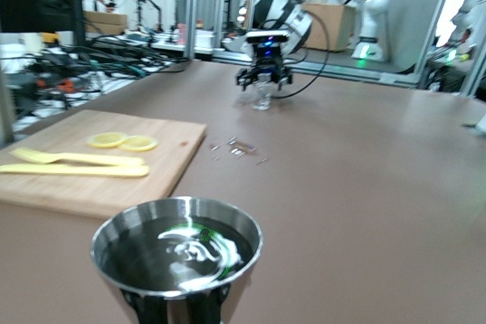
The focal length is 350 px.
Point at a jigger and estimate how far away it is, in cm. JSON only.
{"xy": [175, 259], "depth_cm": 11.6}
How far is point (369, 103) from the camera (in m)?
1.096
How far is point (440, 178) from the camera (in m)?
0.584
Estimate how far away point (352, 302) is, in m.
0.299
